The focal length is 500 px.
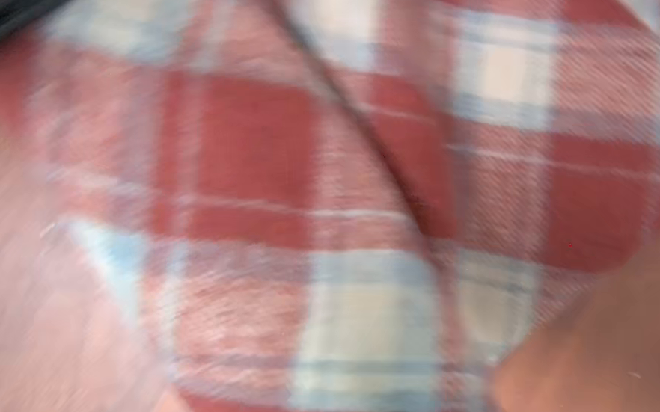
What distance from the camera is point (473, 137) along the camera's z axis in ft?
0.687

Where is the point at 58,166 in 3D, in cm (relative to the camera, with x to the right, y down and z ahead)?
(-10.4, -1.5, 21.0)

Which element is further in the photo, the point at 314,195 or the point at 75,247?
the point at 75,247

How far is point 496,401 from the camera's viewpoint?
21.2cm

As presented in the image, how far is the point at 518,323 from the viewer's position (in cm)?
21.1

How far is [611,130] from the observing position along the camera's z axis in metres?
0.207

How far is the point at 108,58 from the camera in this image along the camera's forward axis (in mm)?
199

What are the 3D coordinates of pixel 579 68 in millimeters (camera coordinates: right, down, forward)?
(110, -57, 207)

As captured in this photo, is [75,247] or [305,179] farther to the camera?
[75,247]

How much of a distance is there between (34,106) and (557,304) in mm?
225

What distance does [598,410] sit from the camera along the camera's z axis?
211mm

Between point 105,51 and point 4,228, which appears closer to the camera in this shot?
point 105,51

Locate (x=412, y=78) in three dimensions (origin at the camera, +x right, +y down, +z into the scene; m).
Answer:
(0.035, -0.049, 0.201)

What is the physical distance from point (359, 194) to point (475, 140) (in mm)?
58

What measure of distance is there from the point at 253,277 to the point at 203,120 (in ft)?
0.190

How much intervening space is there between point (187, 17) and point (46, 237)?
103 mm

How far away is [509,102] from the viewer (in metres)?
0.209

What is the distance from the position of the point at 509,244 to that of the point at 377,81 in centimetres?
8.5

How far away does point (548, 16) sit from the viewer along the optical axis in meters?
0.207

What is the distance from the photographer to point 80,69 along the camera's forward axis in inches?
7.90

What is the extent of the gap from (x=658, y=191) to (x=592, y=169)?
1.23 inches
